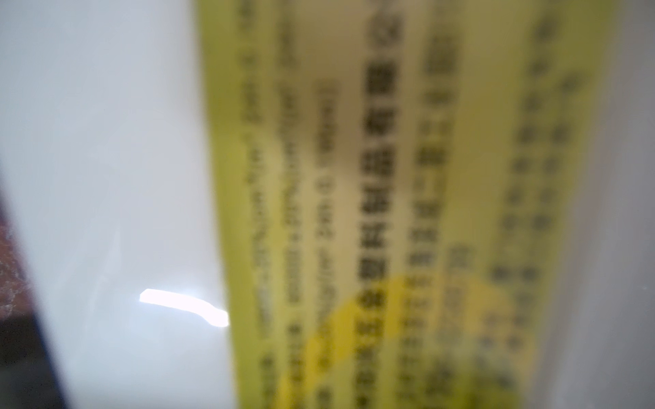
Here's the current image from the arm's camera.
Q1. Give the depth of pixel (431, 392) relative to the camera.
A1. Its depth is about 5.2 cm.

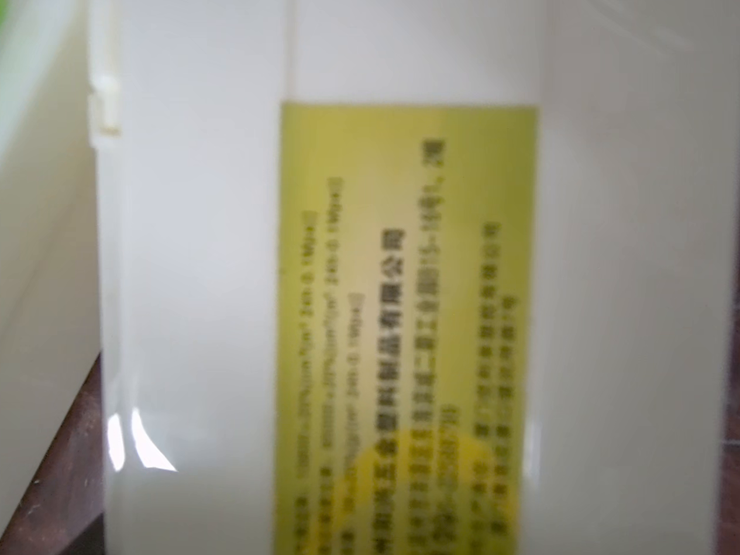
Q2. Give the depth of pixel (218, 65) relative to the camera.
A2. Its depth is about 4.8 cm.

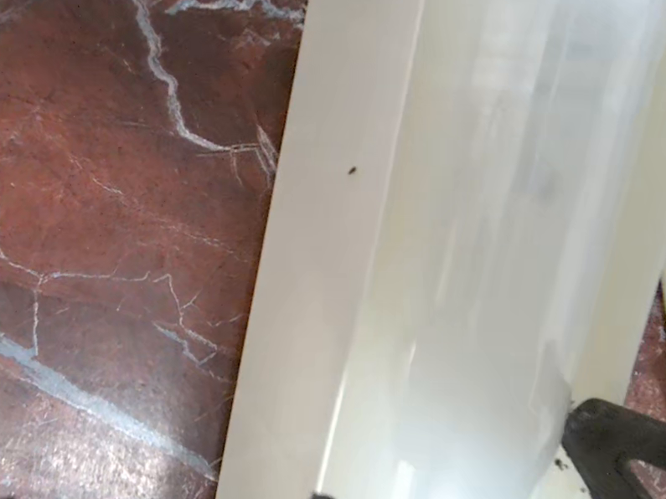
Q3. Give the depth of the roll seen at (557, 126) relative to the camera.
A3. Its depth is about 15.5 cm.

